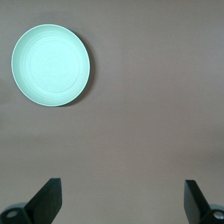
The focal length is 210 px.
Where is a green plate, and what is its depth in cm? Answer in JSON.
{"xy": [51, 65], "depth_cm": 60.5}
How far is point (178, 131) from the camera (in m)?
0.607
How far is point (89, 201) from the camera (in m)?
0.652
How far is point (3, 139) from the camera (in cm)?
64.6
